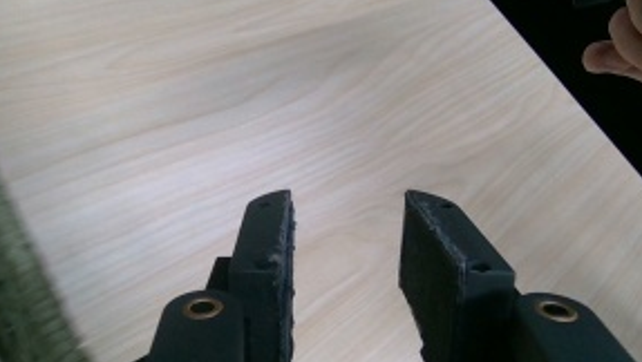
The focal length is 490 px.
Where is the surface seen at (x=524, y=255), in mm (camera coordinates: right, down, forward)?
(155, 57, 371)

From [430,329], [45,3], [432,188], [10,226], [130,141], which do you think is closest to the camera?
[430,329]

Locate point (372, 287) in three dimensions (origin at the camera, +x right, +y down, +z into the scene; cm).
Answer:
(3.2, 6.7, 30.3)

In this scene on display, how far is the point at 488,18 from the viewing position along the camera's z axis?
0.513 meters

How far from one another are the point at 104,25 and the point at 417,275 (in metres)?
0.302

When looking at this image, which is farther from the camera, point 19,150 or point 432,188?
point 432,188

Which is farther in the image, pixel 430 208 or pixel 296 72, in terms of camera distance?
pixel 296 72

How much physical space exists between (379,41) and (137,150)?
0.769 feet

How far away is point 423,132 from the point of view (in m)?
0.391

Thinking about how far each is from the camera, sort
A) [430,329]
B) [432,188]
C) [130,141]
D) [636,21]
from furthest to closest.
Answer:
[432,188] → [130,141] → [636,21] → [430,329]

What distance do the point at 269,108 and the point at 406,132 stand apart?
11.2cm

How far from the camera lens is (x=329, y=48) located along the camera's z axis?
0.395m

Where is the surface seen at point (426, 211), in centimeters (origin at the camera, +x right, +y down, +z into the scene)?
(2.0, 0.6, 9.3)

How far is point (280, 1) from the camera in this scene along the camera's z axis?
0.398 meters

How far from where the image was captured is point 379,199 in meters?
0.339

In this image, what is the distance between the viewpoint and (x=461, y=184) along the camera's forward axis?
38.1 cm

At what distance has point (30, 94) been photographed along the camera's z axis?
0.274 m

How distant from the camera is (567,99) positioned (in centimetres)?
50.2

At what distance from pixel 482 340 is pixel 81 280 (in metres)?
0.219

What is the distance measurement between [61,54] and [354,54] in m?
0.217

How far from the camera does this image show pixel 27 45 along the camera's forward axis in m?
0.288

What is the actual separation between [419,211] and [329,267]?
8.30 inches

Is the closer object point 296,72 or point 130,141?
point 130,141
